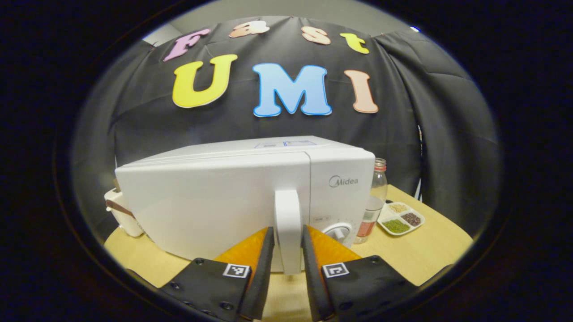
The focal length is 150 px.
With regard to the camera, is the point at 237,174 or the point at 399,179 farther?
the point at 399,179

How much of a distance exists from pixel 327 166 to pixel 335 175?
15mm

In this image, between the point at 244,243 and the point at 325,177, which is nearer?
the point at 244,243

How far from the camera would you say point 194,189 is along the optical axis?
132 mm

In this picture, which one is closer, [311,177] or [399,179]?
[311,177]

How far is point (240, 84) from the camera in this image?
21.58 inches

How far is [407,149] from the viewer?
26.84 inches

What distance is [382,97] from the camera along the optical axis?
0.661 m

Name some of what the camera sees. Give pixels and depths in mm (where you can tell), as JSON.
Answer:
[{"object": "round dial", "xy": [338, 233], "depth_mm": 155}, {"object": "white divided dish", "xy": [401, 219]}, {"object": "clear bottle", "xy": [373, 201]}, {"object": "wooden table", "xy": [425, 255]}, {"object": "white microwave oven", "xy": [215, 197], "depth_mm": 136}]

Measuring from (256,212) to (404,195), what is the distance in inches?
24.98

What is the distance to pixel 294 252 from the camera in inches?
4.86

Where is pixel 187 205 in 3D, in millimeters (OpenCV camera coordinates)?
(-121, 58, 138)

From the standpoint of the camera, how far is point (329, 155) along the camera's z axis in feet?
0.447

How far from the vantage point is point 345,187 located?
0.143 m

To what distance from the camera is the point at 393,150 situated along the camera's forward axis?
69.4 centimetres

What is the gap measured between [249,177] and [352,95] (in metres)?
0.782

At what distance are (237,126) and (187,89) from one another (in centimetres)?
36.1

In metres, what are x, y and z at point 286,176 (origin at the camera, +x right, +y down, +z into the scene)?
(0.000, 0.013, 0.134)
